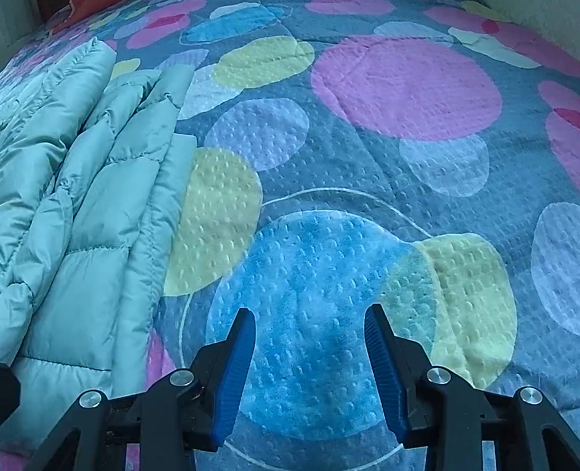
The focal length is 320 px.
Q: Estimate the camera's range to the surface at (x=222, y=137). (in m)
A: 0.221m.
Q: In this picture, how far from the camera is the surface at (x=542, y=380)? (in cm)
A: 10.4cm.
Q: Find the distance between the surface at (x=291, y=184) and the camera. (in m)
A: 0.187m.
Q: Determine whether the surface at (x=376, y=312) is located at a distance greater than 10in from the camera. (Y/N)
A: N.
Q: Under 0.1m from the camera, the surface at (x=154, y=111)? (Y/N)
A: N.
